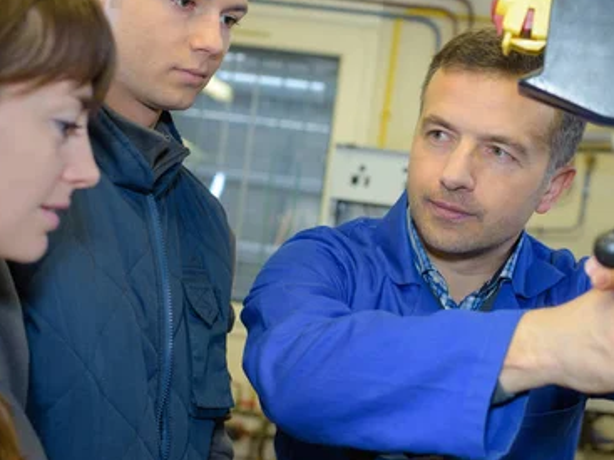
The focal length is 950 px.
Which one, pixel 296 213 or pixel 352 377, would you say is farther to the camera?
pixel 296 213

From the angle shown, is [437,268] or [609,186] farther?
[609,186]

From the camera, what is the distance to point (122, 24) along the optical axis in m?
1.11

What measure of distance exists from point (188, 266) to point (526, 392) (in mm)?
548

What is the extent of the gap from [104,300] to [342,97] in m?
2.65

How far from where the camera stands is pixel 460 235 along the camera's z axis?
109 centimetres

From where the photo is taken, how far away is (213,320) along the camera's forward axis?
1.16 meters

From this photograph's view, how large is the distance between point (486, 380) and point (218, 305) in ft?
1.80

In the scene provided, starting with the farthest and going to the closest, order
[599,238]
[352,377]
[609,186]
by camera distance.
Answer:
[609,186], [352,377], [599,238]

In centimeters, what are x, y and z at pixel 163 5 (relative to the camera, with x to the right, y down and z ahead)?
(-16, -26, 111)

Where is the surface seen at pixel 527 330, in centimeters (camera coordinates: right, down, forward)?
(16, 7, 70)

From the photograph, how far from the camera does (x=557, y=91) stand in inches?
27.0

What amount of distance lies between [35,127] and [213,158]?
295 cm

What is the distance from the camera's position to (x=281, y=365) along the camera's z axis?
800 millimetres

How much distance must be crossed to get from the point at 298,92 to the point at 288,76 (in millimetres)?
77

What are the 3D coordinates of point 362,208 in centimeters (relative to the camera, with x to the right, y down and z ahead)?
(19, -7, 321)

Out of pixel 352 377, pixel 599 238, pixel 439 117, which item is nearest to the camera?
pixel 599 238

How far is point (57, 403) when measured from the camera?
0.96 m

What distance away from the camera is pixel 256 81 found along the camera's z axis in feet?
12.1

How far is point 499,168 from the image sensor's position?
43.5 inches

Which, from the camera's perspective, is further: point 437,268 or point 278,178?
point 278,178

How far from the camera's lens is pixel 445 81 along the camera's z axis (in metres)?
1.12

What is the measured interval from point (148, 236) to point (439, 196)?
0.34m
